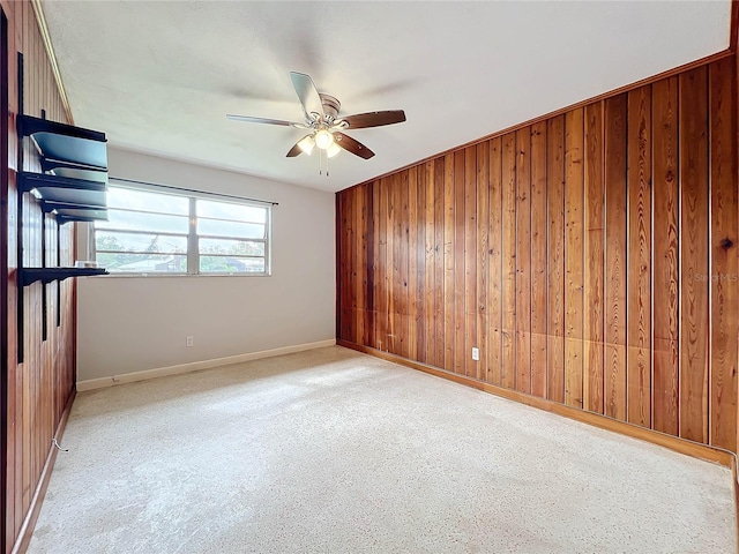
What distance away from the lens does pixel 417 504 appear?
1.63 m

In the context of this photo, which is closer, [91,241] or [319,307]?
[91,241]

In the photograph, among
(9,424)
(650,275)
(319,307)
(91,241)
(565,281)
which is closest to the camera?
(9,424)

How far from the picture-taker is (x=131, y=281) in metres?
3.47

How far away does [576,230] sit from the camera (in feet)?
8.39

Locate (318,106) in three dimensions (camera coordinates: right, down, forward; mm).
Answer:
(-333, -1103, 2059)

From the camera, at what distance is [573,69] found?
6.81ft

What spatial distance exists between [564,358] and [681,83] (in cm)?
207

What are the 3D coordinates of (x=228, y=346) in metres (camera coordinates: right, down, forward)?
(-1.84, 0.91, 4.12)

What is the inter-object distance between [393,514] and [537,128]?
3064 mm

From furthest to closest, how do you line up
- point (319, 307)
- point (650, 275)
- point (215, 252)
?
point (319, 307), point (215, 252), point (650, 275)

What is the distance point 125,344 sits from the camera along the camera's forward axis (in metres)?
3.41

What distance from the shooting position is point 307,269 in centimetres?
489

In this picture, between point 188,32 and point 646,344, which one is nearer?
point 188,32

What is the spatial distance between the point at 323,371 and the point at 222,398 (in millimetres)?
1192

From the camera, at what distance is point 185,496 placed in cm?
168

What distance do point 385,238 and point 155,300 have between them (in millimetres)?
2856

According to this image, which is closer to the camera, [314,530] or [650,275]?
[314,530]

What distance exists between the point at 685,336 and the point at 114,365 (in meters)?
4.95

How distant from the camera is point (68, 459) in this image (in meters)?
2.00

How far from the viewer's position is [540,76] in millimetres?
2152

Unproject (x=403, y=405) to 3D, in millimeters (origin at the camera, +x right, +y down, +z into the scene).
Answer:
(304, 1151, 2842)

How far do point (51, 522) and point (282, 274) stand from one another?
335 centimetres
